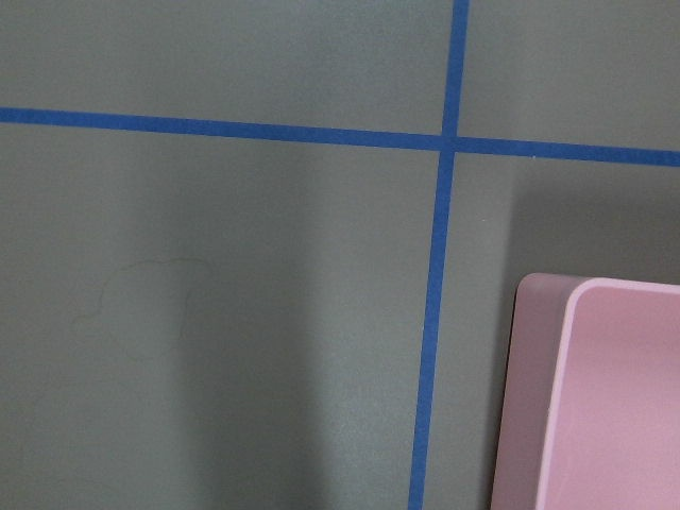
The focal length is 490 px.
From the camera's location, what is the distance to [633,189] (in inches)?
12.63

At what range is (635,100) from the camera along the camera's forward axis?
0.316 metres

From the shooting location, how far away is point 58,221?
0.338 m

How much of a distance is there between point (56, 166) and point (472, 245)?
0.287 metres

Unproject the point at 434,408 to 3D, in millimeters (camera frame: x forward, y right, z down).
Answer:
(338, 64, 107)

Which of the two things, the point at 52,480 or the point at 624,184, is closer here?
the point at 624,184

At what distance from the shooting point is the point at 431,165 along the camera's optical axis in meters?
0.325

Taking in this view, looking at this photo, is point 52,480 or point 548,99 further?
point 52,480

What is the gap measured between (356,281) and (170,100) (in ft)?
0.570

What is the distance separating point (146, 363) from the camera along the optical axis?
1.129 feet

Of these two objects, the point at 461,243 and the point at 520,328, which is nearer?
the point at 520,328

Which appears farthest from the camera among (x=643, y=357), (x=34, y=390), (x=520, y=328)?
(x=34, y=390)

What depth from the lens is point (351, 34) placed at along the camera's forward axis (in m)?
0.320

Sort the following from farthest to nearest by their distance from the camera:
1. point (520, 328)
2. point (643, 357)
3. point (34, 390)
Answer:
point (34, 390) > point (643, 357) > point (520, 328)

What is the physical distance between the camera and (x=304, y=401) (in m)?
0.342

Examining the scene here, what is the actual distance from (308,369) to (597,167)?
23.5cm

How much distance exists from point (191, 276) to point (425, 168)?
175 mm

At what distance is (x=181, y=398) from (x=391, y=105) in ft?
0.813

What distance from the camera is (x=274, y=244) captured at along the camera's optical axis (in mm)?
334

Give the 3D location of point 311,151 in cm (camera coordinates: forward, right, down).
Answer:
(32.7, -2.0, -6.8)

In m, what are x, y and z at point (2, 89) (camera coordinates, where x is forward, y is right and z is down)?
(0.333, -0.231, -0.111)

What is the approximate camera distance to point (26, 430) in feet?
1.155

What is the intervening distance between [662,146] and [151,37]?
1.124 feet
